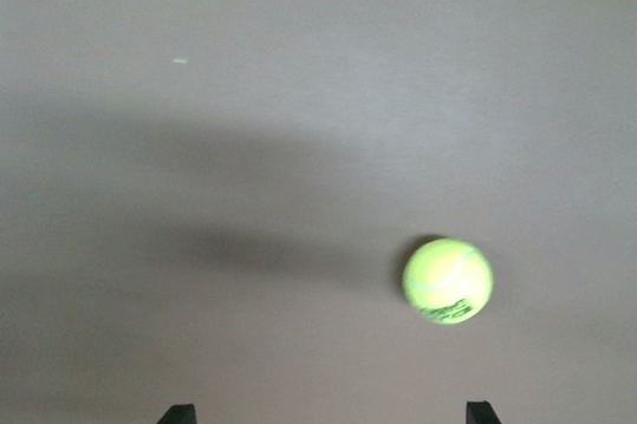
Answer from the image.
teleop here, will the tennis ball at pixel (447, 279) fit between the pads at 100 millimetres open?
yes
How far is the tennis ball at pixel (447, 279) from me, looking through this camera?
about 35.4 centimetres
